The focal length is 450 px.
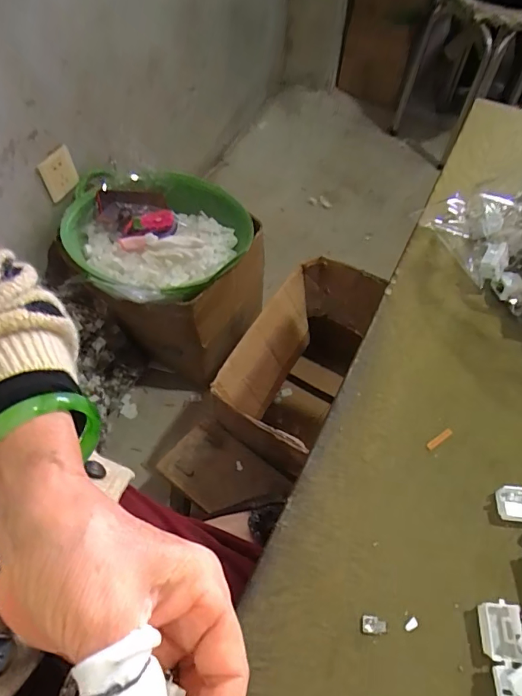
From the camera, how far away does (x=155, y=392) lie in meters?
1.104

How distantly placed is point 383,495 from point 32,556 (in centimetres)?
19.7

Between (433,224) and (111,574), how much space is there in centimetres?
38.2

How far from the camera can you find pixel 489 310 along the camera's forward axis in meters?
0.365

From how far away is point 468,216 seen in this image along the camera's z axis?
1.303 ft

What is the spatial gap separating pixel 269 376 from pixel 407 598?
0.627m

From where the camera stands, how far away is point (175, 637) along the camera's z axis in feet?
0.623

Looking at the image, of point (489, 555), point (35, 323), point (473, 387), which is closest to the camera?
point (489, 555)

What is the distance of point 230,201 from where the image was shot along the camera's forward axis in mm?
1012

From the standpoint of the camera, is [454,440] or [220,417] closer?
[454,440]

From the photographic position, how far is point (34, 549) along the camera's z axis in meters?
0.175

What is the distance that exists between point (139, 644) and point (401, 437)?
0.672ft

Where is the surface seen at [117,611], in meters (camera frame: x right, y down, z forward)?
(-0.052, 0.095, 0.161)

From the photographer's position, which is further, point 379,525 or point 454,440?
point 454,440

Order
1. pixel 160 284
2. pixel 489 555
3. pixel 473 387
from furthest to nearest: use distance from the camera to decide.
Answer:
pixel 160 284
pixel 473 387
pixel 489 555

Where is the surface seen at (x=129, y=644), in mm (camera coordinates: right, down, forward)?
(-46, 103, 155)

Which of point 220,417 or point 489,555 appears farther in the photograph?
point 220,417

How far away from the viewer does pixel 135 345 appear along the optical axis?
1.070 meters

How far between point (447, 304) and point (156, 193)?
0.863m

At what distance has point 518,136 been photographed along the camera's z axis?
0.502m

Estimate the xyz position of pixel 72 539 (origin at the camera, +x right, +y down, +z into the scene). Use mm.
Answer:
(-74, 75, 174)

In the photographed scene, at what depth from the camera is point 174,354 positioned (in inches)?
40.66

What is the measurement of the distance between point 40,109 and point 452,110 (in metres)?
1.745
